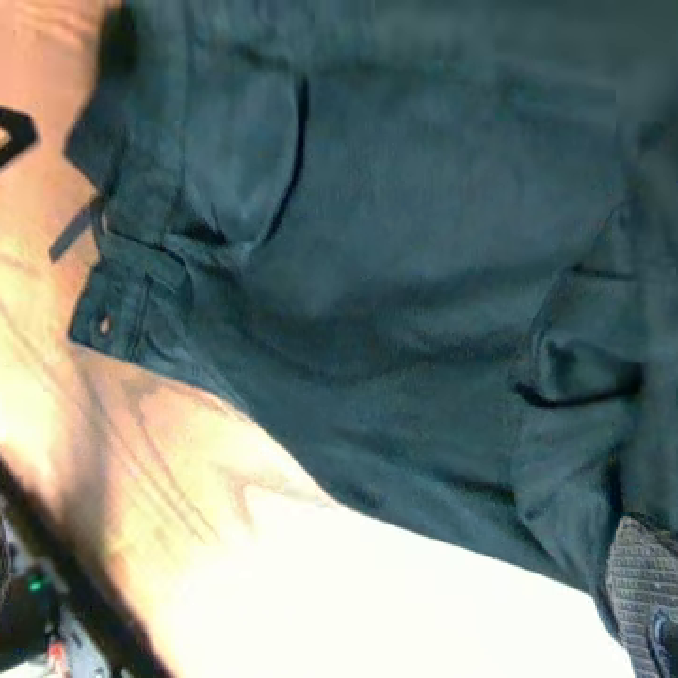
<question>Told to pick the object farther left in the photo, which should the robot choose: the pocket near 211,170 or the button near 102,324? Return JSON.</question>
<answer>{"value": "the button"}</answer>
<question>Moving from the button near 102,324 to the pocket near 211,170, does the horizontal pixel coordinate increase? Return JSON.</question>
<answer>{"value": "yes"}</answer>
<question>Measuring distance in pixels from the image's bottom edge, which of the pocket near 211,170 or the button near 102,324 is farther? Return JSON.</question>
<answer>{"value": "the pocket"}</answer>
